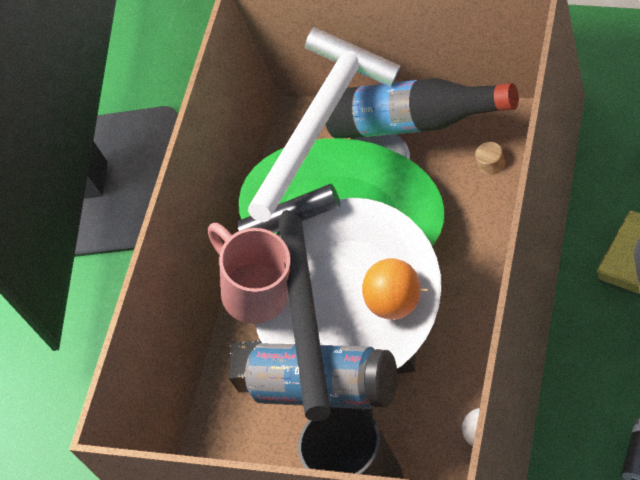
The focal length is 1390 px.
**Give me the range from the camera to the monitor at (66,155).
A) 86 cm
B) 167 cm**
B) 167 cm

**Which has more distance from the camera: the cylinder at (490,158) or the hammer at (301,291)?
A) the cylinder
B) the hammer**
A) the cylinder

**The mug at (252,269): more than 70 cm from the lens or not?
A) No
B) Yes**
B) Yes

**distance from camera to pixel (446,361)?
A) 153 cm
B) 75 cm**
A) 153 cm

